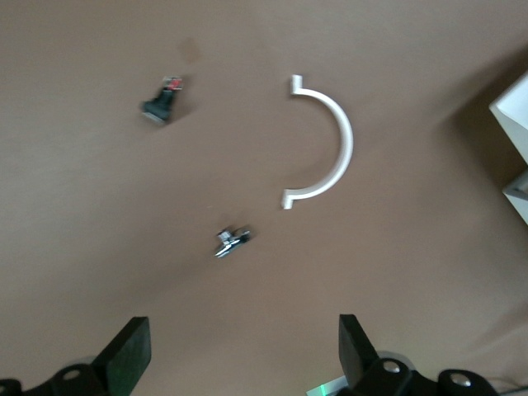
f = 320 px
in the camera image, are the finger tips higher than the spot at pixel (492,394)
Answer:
yes
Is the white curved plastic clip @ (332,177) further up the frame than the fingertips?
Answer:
yes
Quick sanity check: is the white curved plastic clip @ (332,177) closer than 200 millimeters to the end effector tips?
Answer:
no
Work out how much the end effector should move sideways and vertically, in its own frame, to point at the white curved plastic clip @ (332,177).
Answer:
111 millimeters to the right, 70 millimeters up
